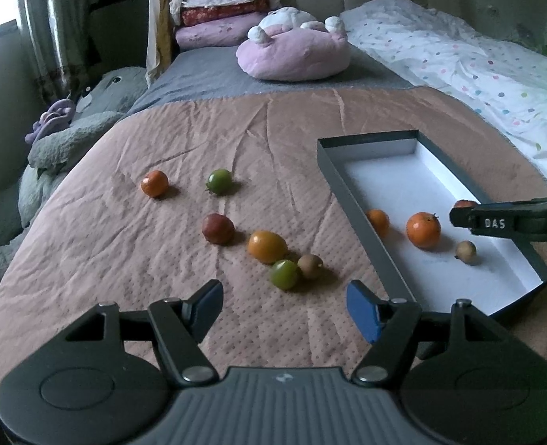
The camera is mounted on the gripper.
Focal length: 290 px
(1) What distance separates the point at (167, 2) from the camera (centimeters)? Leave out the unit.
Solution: 106.1
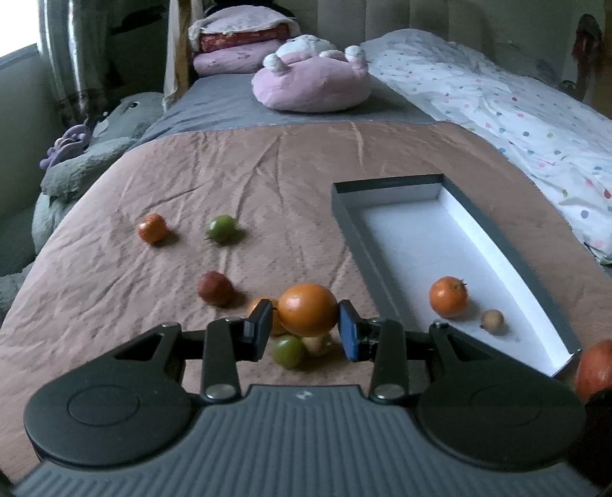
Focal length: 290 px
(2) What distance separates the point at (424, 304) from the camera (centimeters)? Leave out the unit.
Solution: 26.6
